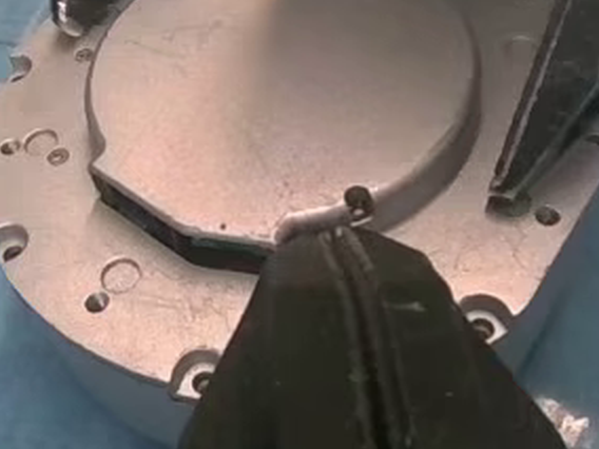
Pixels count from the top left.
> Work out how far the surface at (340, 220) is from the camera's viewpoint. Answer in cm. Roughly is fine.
11 centimeters
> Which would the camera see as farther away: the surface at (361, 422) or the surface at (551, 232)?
the surface at (551, 232)
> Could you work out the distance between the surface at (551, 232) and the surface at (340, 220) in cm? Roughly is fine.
3 centimeters
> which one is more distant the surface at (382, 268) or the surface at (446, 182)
the surface at (446, 182)
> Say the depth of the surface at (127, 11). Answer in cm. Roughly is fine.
13 centimeters
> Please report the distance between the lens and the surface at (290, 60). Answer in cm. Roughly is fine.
12 centimeters
